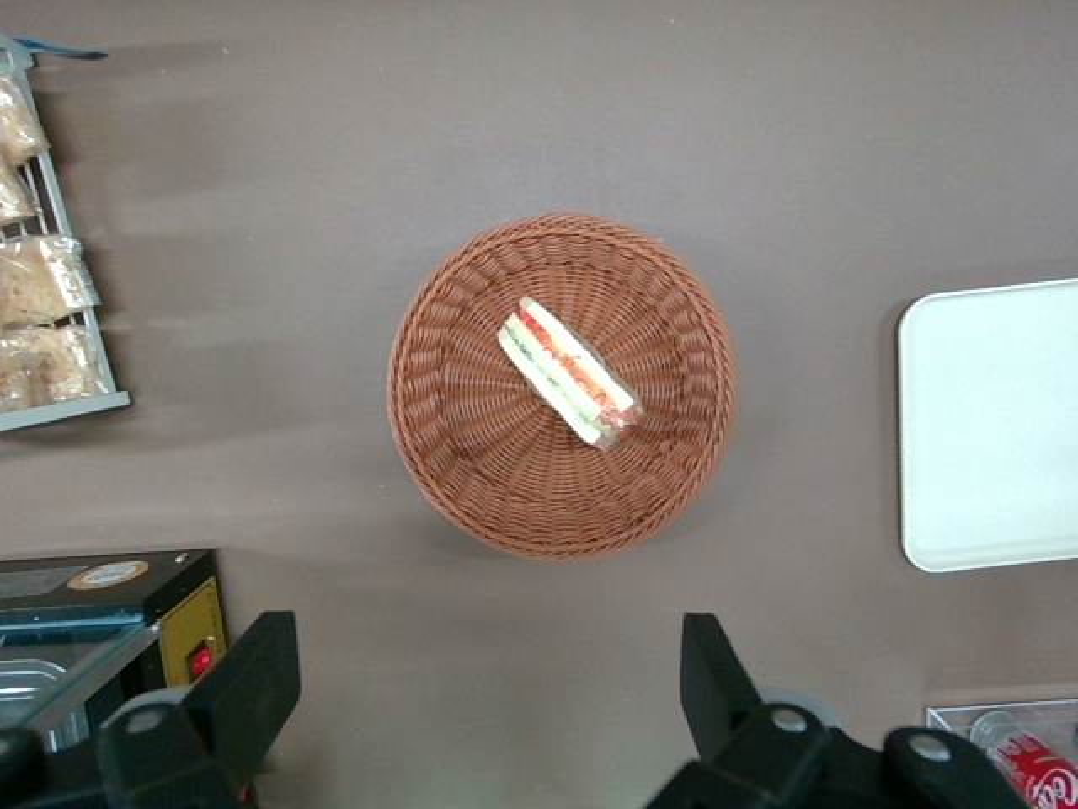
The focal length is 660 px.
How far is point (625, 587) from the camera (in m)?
0.64
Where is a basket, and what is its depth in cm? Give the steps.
Position in the image: (457, 439)
Edges: (388, 385), (735, 385)
Apparent size = 735 - 388 = 347 px
True size ≈ 29.2 cm
Depth = focal length * true size / apparent size = 660 * 29.2 / 347 = 55.5 cm
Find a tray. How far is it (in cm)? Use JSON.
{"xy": [994, 430], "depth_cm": 61.1}
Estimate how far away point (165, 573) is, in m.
0.57
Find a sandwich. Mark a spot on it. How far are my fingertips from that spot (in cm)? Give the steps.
Where the fingertips would meet: at (495, 622), depth ≈ 16.3 cm
Sandwich: at (571, 373), depth ≈ 50.5 cm
Ahead = object depth - fingertip depth = 50.5 - 16.3 = 34.2 cm
Right of the fingertips ≈ 3.4 cm
Down from the fingertips ≈ -8.3 cm
Total distance = sqrt(ahead^2 + right^2 + down^2) = sqrt(34.2^2 + 3.4^2 + (-8.3)^2) = 35.4 cm
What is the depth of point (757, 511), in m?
0.63
